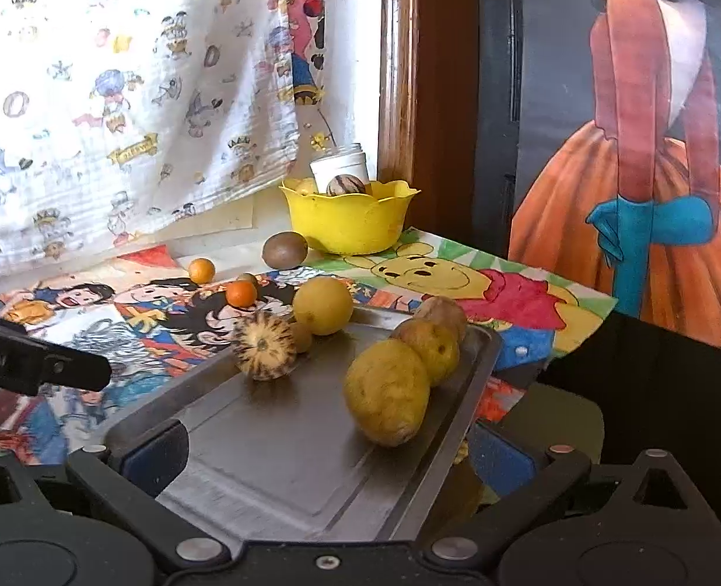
(1) Need depth of the point at column 270, row 204 from the camera.
Solution: about 71.5 centimetres
(2) I want to know how far the point at column 46, row 219 is from the camera.
Solution: about 42.1 centimetres
(3) Depth estimate for the point at column 133, row 365, please.
Solution: about 32.7 centimetres
(4) Need depth of the point at column 324, row 210 from the camera.
Solution: about 58.9 centimetres
(5) Depth of the point at column 255, row 181 from the viewer?
Solution: about 65.3 centimetres
(6) Is it the point at column 558, row 258 or the point at column 402, row 404 that's farther from the camera?
Solution: the point at column 558, row 258
